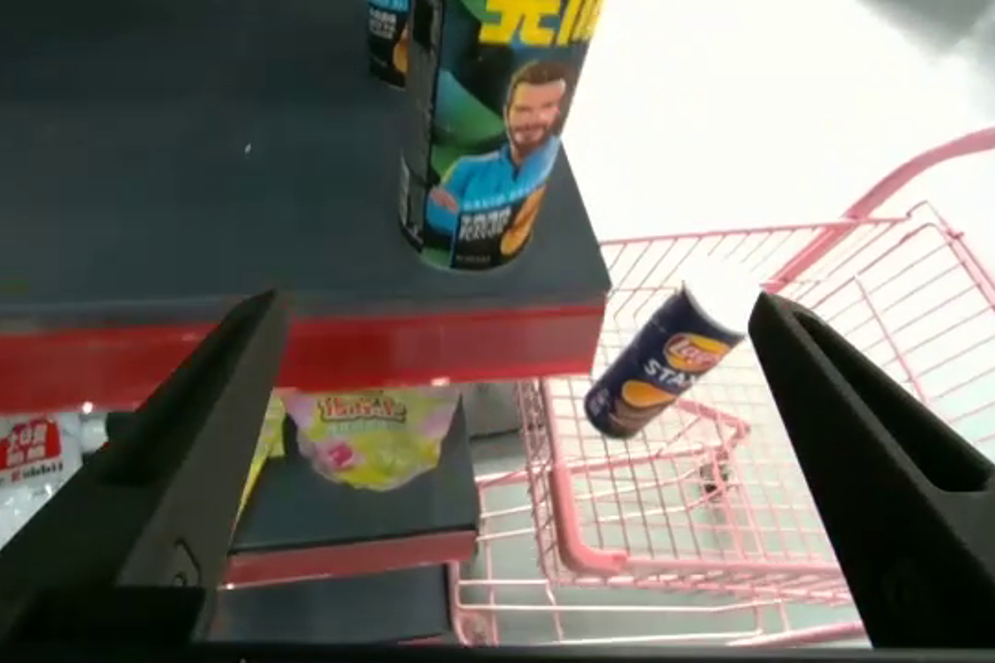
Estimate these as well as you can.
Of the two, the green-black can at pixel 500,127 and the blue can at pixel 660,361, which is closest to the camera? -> The green-black can.
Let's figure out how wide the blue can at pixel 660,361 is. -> 0.062 metres.
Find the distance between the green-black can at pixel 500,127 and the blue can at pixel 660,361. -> 0.344 metres.
